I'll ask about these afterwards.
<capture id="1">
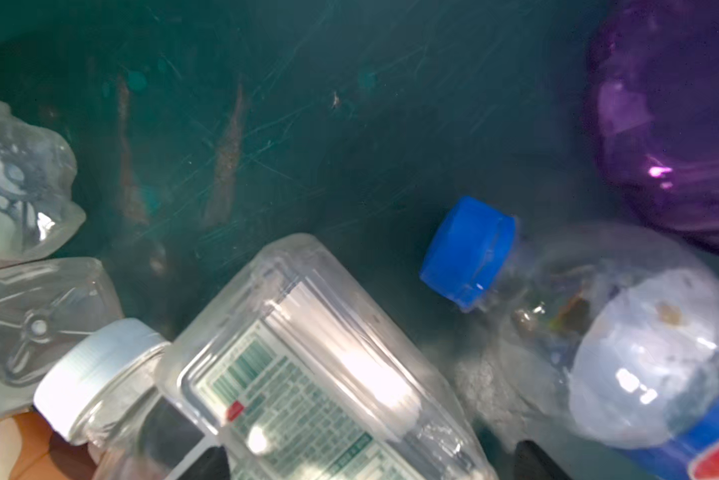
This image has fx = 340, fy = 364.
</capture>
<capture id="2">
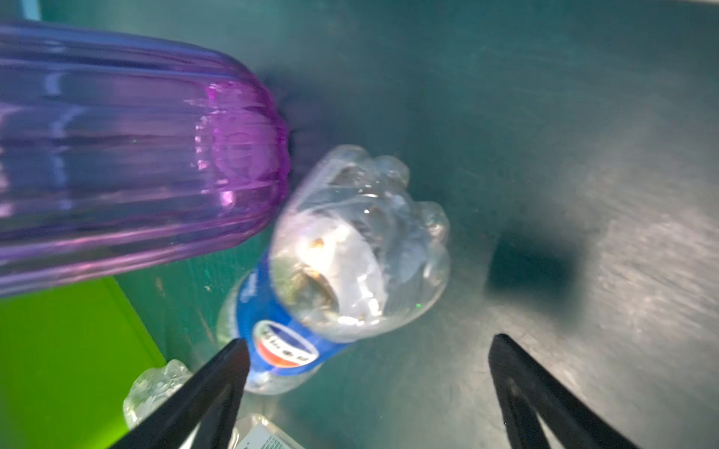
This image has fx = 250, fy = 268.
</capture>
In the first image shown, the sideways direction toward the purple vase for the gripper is right.
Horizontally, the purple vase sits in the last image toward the left.
